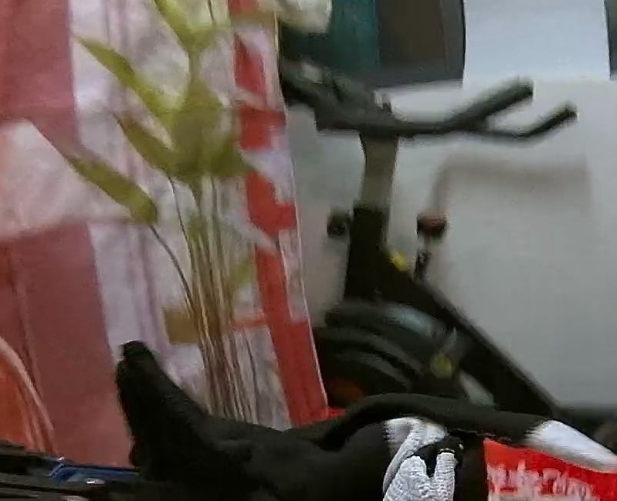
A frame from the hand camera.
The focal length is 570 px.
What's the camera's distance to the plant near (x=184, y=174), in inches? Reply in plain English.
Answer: The z-distance from the camera to the plant near (x=184, y=174) is 30.0 inches.
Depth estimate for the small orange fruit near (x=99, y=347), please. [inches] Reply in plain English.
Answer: I can't find the small orange fruit in this picture.
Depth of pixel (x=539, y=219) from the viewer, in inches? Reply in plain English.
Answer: The estimated depth of pixel (x=539, y=219) from the camera is 43.8 inches.
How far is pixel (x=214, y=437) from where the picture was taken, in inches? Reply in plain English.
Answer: Pixel (x=214, y=437) sits 8.2 inches from the camera.
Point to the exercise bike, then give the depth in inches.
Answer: (x=401, y=329), 38.9 inches
